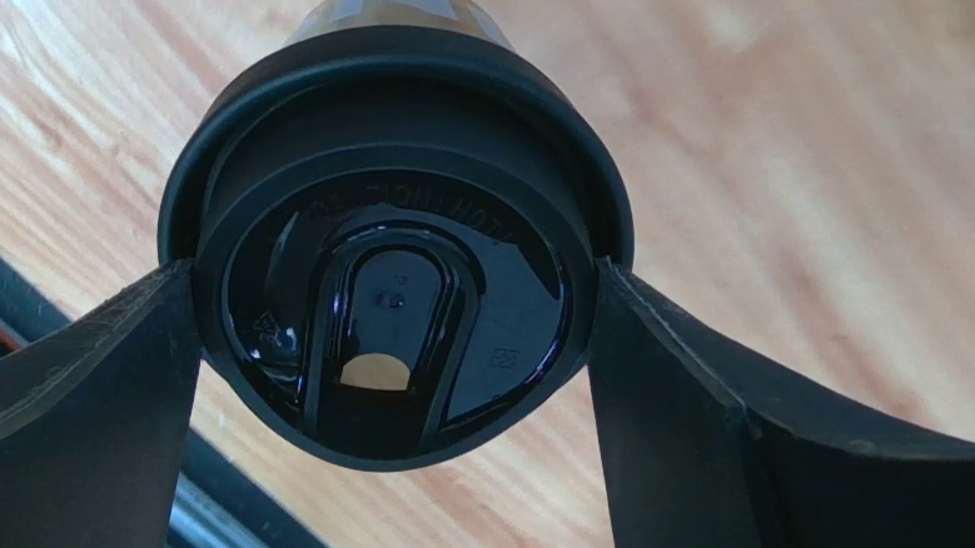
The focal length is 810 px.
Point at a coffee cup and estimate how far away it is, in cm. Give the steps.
Pixel: (399, 214)
Edge pixels: (247, 70), (540, 405)
Size in pixels = sqrt((540 - 247)^2 + (405 - 70)^2) = 445 px
True size: about 8.1 cm
Depth = focal length * true size / size in pixels = 810 * 8.1 / 445 = 14.7 cm
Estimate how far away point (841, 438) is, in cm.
6.7
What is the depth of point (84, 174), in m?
0.34
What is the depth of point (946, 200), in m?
0.35
